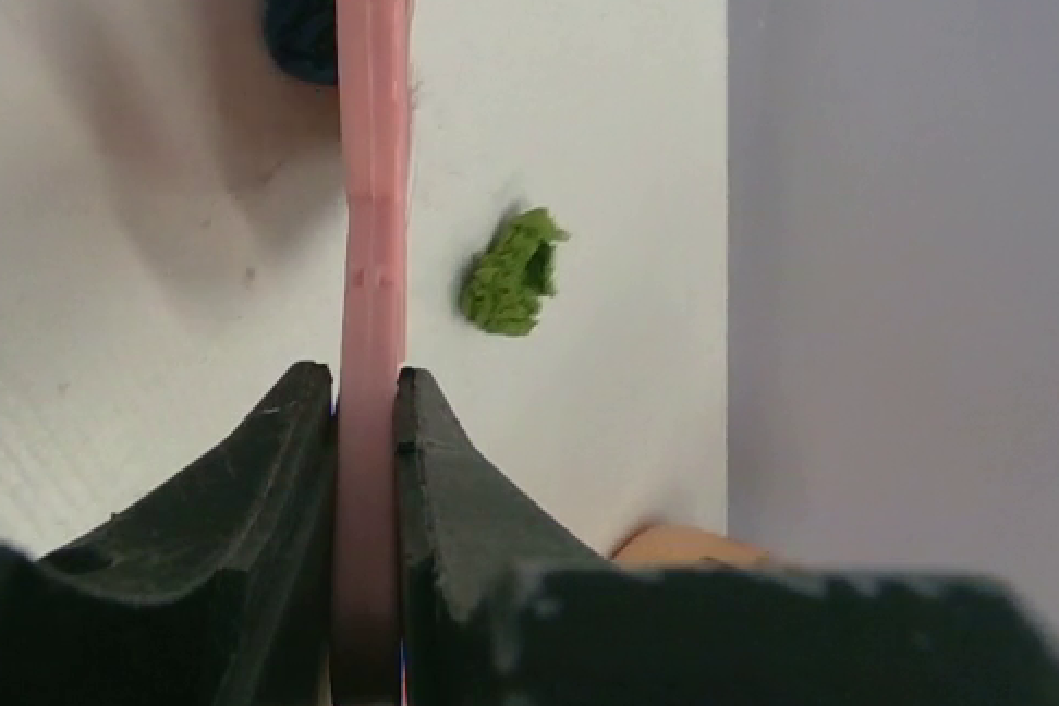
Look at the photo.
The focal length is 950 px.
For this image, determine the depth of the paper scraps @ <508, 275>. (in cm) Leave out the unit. 33.8
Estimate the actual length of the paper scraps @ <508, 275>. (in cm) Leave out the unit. 4.8
